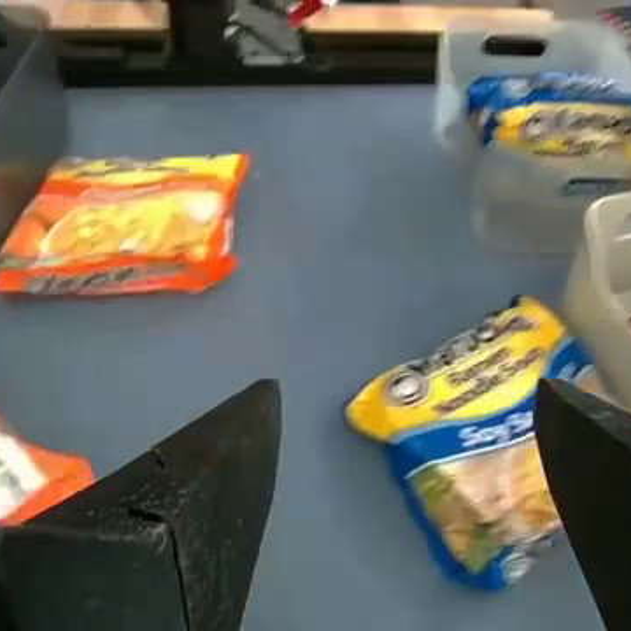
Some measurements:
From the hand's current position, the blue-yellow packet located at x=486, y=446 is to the right.
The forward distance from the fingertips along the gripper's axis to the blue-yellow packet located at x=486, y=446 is 12 centimeters.
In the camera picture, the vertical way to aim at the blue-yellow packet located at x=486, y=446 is down.
